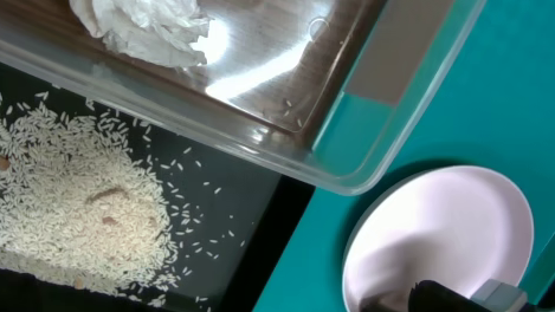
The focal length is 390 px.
For alignment with the white bowl near (443, 231), the direction of travel is right.
Measured from the fingertips, the teal tray near (514, 118) is 36.0 centimeters away.
Measured along the approach axis, the fingertips are short of the white bowl near (443, 231) by 21.9 centimeters.
